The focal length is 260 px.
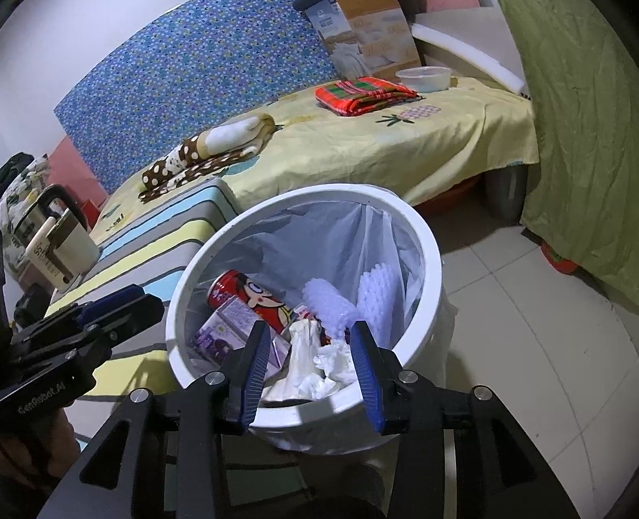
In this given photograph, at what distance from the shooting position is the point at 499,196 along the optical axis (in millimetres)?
700

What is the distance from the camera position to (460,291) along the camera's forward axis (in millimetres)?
675

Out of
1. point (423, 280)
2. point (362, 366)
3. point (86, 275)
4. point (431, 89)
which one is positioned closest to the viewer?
point (362, 366)

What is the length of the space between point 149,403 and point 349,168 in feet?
1.783

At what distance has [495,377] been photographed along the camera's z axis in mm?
478

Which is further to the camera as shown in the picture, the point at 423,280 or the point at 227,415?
the point at 423,280

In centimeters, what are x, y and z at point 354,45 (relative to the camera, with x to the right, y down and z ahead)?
(16.2, -90.1, 79.9)

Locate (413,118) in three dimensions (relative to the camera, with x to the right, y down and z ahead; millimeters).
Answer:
(245, -361, 557)

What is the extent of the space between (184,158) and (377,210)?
729mm

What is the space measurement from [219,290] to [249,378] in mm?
171

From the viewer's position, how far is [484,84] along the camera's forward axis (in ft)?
2.056

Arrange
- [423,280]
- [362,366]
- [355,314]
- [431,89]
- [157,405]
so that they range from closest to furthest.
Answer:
[157,405] < [362,366] < [423,280] < [355,314] < [431,89]

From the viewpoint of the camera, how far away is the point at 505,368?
0.482 metres

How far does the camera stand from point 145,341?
7.88 inches

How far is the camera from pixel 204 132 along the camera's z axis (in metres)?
0.686

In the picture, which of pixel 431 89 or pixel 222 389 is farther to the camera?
pixel 431 89

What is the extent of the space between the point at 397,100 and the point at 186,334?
32.12 inches

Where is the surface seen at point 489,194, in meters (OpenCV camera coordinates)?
(0.609, -0.231, 0.751)

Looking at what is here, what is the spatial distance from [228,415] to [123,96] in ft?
5.582

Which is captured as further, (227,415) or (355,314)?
(355,314)

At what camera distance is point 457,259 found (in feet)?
2.468

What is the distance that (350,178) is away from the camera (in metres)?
0.541

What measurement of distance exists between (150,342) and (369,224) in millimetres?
246
